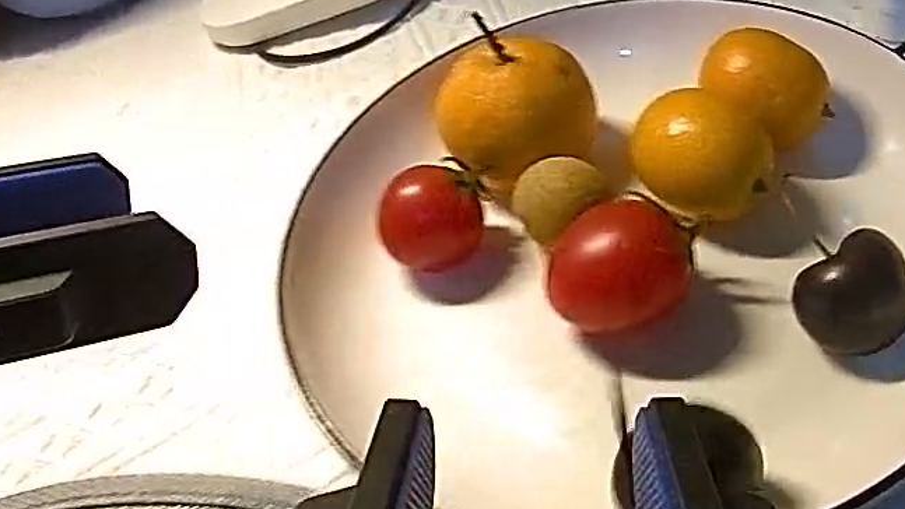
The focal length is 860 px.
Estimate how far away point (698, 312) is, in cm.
20.3
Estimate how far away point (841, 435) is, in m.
0.168
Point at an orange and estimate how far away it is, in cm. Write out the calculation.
Pixel: (702, 157)
Edges: (643, 110), (756, 198)
Size in pixels = √((756 − 643)² + (198 − 110)²) = 143 px
True size ≈ 3.6 cm
Depth = focal length × true size ÷ size in pixels = 860 × 3.6 ÷ 143 = 21.7 cm
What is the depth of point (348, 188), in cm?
22.9
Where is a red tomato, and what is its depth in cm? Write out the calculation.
Pixel: (617, 270)
Edges: (546, 289), (688, 242)
Size in pixels = √((688 − 546)² + (289 − 242)²) = 150 px
True size ≈ 3.3 cm
Depth = focal length × true size ÷ size in pixels = 860 × 3.3 ÷ 150 = 18.9 cm
